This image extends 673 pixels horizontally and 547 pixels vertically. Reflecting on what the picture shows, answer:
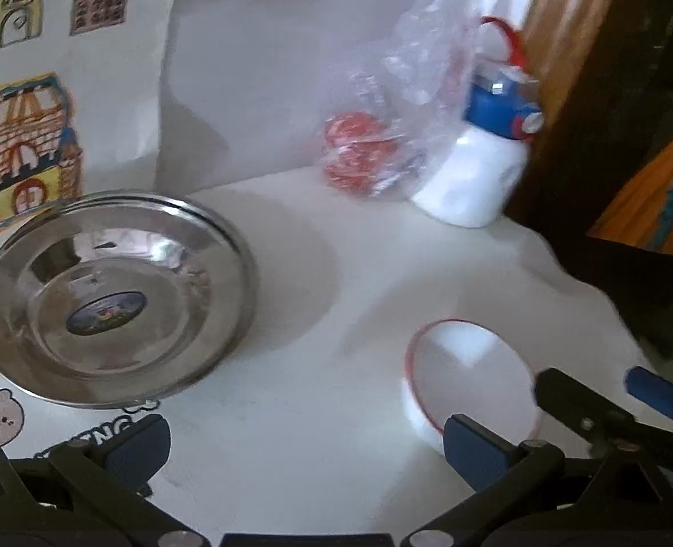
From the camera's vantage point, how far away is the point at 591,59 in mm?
351

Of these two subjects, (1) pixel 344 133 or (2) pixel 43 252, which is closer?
(2) pixel 43 252

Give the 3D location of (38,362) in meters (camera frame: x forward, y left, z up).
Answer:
(0.171, 0.147, -0.041)

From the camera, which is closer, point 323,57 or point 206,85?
point 206,85

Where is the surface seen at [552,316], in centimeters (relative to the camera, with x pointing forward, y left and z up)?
(33.8, -18.9, -3.3)

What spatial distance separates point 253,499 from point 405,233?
251 millimetres

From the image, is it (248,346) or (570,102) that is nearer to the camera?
(248,346)

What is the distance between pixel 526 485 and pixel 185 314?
0.199 metres

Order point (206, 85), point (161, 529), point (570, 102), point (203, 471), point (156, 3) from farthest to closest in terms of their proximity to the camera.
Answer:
point (570, 102) > point (206, 85) > point (156, 3) > point (203, 471) > point (161, 529)

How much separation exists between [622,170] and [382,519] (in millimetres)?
679

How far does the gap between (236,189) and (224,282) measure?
0.137 meters

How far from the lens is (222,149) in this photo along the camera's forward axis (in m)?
0.331

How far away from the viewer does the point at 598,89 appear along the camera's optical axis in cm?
41.7

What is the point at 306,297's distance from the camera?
28.0 cm

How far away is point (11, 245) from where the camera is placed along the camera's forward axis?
0.670 feet

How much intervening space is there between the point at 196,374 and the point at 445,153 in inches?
10.66

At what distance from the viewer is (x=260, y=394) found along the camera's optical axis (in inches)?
8.65

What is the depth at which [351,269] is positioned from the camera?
1.026 feet

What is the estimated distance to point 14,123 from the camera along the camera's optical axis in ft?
0.638

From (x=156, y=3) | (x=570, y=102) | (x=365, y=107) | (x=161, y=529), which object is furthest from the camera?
(x=570, y=102)

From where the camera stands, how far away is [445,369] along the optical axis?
0.837ft

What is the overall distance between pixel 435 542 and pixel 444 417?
0.194 metres

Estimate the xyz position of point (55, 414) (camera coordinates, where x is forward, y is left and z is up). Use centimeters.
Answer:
(17.4, 14.2, -6.9)
